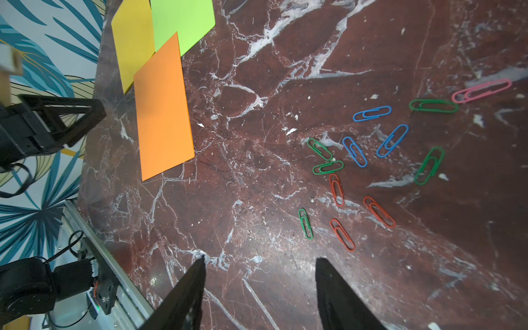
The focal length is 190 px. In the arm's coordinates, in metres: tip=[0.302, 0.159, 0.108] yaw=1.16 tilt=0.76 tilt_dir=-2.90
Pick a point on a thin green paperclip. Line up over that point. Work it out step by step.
Thin green paperclip: at (429, 157)
Spot straight below the gripper: (311, 229)
Offset right in the image ≈ 0.091 m
Offset up in the image ≈ 0.059 m
Image right, in the arm's axes = (cos(yaw), sin(yaw)) = (cos(1.16), sin(1.16)) = (0.399, 0.917)
Image up, in the arm's axes = (-sin(yaw), cos(yaw)) = (-0.917, 0.399)
Move = offset right × image right + offset up × image up = 0.091 × (0.399, 0.917) + 0.059 × (-0.917, 0.399) = (-0.018, 0.107) m
New position = tip + move = (0.302, 0.159) + (-0.018, 0.107) = (0.284, 0.266) m
Length of the move = √((-0.018)² + 0.107²) = 0.109 m
Lined up before the move (within 0.02 m)? 0.109 ≥ 0.02, so no
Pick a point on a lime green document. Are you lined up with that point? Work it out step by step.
Lime green document: at (186, 17)
Spot straight below the gripper: (311, 229)
Offset right in the image ≈ -0.197 m
Offset up in the image ≈ 0.296 m
Image right, in the arm's axes = (cos(yaw), sin(yaw)) = (cos(1.16), sin(1.16)) = (0.399, 0.917)
Image up, in the arm's axes = (-sin(yaw), cos(yaw)) = (-0.917, 0.399)
Move = offset right × image right + offset up × image up = -0.197 × (0.399, 0.917) + 0.296 × (-0.917, 0.399) = (-0.350, -0.063) m
New position = tip + move = (0.302, 0.159) + (-0.350, -0.063) = (-0.048, 0.096) m
Length of the move = √((-0.350)² + (-0.063)²) = 0.356 m
Lined up (within 0.02 m)? 0.356 ≥ 0.02, so no
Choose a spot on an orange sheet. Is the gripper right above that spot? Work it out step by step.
Orange sheet: at (164, 121)
Spot straight below the gripper: (311, 229)
Offset right in the image ≈ -0.254 m
Offset up in the image ≈ 0.142 m
Image right, in the arm's axes = (cos(yaw), sin(yaw)) = (cos(1.16), sin(1.16)) = (0.399, 0.917)
Image up, in the arm's axes = (-sin(yaw), cos(yaw)) = (-0.917, 0.399)
Move = offset right × image right + offset up × image up = -0.254 × (0.399, 0.917) + 0.142 × (-0.917, 0.399) = (-0.232, -0.176) m
New position = tip + move = (0.302, 0.159) + (-0.232, -0.176) = (0.070, -0.017) m
Length of the move = √((-0.232)² + (-0.176)²) = 0.291 m
Lined up (within 0.02 m)? 0.291 ≥ 0.02, so no
